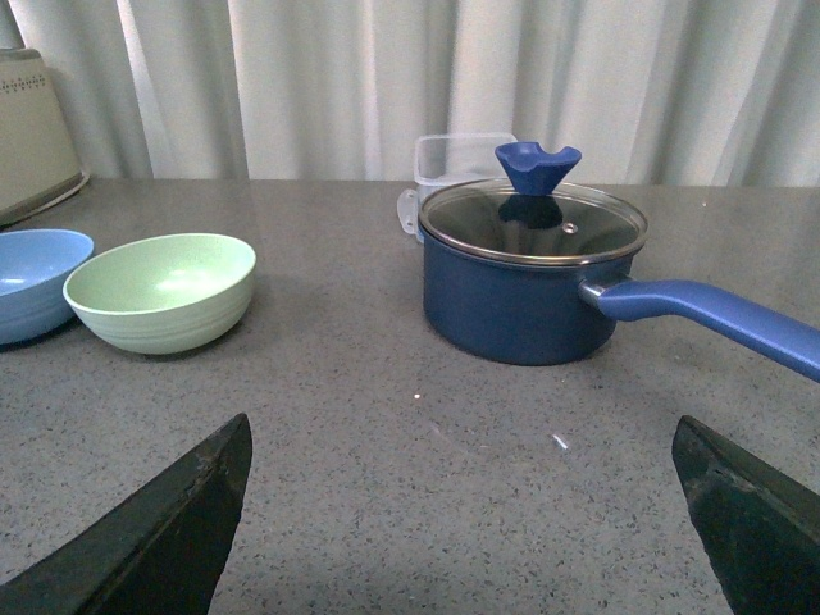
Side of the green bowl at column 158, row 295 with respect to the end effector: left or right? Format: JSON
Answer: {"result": "left"}
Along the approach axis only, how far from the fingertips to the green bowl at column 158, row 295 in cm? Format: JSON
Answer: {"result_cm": 31}
